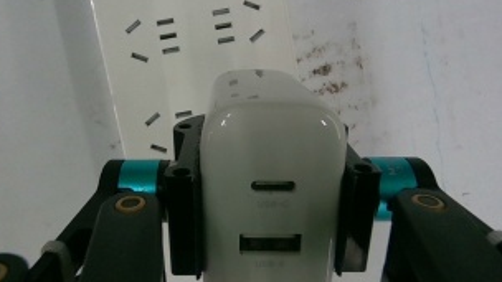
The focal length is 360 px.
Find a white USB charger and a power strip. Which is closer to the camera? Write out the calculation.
White USB charger: pixel (274, 198), depth ≈ 7.7 cm
Power strip: pixel (189, 17), depth ≈ 16.0 cm
Depths: 7.7 < 16.0
Answer: white USB charger
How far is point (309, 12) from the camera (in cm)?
19.2
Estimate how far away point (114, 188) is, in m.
0.08
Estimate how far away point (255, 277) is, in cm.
8.2
